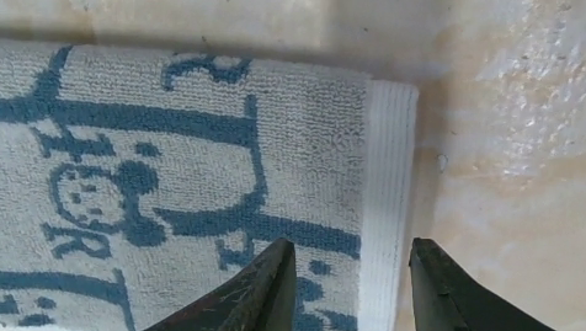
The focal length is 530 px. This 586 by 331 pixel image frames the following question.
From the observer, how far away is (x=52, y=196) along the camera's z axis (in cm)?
19.1

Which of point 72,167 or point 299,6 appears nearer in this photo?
point 299,6

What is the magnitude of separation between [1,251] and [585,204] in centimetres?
20.7

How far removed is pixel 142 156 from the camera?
0.176 metres

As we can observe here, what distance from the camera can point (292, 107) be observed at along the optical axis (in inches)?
6.15

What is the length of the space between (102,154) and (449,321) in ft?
0.424

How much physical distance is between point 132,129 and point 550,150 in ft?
0.421

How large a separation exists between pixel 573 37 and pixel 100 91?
0.445 ft

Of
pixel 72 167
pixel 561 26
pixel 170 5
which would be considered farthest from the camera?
pixel 72 167

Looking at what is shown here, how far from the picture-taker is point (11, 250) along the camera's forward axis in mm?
209

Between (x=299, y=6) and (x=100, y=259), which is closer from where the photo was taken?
(x=299, y=6)

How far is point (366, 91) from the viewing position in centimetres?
15.0

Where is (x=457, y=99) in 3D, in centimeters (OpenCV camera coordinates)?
(4.9, -2.0, 15.3)

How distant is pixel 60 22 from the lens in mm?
168

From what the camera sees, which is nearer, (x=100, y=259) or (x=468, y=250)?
(x=468, y=250)

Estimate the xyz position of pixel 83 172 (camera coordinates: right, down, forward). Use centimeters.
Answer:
(-6.7, 0.2, 18.3)

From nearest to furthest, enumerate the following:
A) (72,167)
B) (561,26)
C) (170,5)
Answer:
(561,26) → (170,5) → (72,167)

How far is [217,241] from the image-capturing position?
18.7 cm

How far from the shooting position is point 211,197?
0.178 metres

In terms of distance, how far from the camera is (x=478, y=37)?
0.143 meters

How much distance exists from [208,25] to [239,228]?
0.066 metres

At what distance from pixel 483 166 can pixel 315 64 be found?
0.200 ft

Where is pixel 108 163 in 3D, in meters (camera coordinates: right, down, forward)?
(-0.058, -0.001, 0.179)
